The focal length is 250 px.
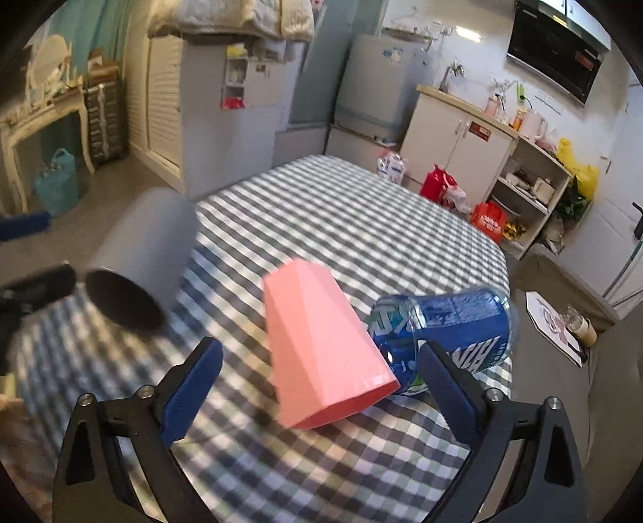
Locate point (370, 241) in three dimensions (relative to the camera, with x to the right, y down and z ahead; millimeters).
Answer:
(56, -34, 280)

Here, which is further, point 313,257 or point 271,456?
point 313,257

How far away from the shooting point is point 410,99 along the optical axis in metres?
1.41

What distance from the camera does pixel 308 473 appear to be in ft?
0.36

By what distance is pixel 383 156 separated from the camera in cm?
160.6

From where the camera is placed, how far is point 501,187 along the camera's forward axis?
53.10 inches

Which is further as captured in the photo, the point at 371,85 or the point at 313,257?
the point at 371,85

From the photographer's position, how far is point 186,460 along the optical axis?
0.323 feet

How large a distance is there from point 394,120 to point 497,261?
1.54 metres

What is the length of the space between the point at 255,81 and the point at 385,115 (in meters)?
0.92

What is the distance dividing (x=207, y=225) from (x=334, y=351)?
0.670 ft

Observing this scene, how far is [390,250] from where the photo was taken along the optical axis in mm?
275

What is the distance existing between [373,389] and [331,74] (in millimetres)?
1948

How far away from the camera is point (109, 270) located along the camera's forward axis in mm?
102

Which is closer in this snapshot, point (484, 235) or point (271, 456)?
point (271, 456)

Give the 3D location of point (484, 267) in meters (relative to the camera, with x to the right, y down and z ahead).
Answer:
(0.232, -0.005, 0.298)

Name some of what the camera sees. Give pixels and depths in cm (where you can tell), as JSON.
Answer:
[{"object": "blue-labelled bottle", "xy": [446, 334], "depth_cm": 12.8}, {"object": "grey sofa", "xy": [563, 282]}, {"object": "pink faceted cup", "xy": [322, 350], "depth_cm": 11.2}]

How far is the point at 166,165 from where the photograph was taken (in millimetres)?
1147
